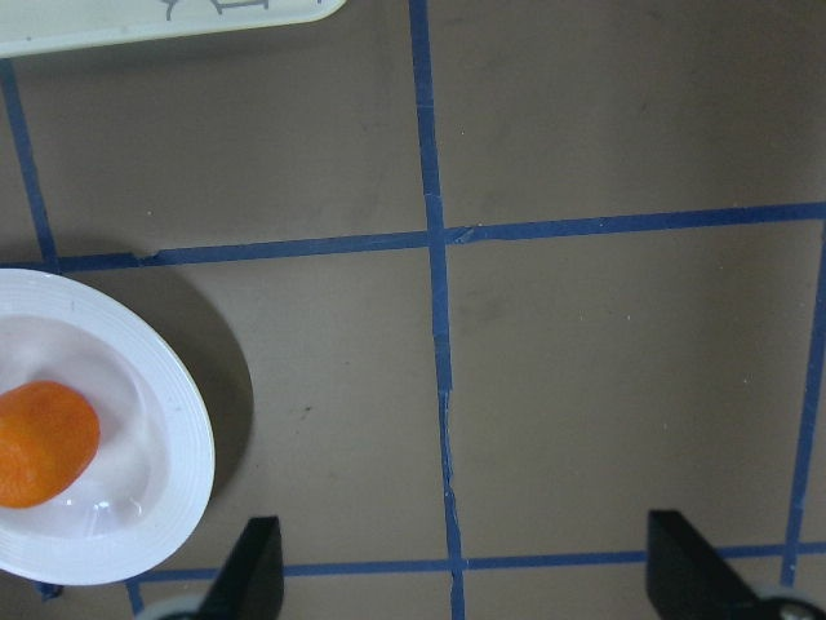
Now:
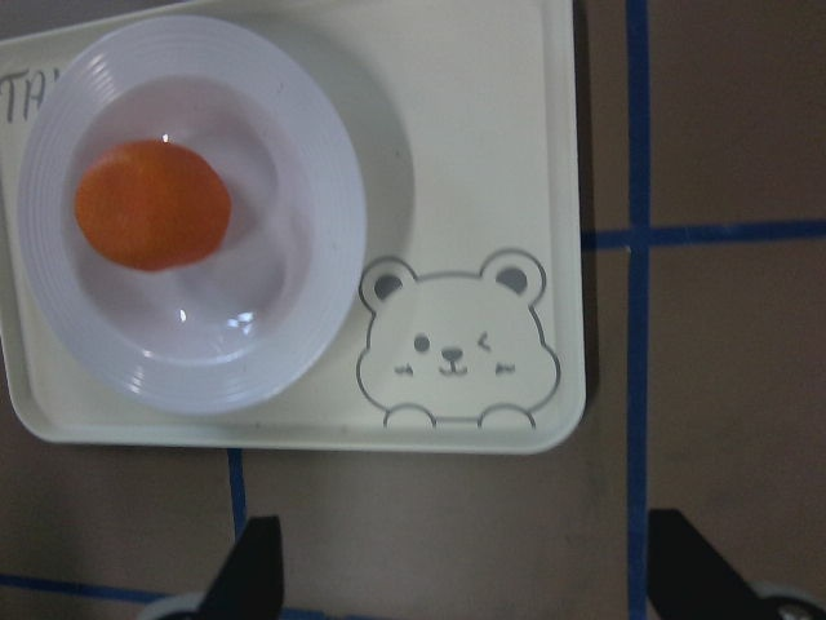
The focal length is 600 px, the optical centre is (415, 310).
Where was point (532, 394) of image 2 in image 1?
out of view
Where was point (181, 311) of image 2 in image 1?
out of view
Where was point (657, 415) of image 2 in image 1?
out of view
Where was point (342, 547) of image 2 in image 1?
[141, 168]
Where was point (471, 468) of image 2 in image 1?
[263, 56]
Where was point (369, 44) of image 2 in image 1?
out of view
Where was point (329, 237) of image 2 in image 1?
out of view
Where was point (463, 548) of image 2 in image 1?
[264, 147]
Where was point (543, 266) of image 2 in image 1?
out of view
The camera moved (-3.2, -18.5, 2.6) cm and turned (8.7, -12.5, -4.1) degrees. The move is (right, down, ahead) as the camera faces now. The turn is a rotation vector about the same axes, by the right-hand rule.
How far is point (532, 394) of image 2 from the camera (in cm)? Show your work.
Same point in image 1: out of view, so can't triangulate
Depth by eye ≈ 32.9 cm
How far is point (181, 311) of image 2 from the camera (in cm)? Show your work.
Same point in image 1: out of view, so can't triangulate
Depth by eye ≈ 38.0 cm
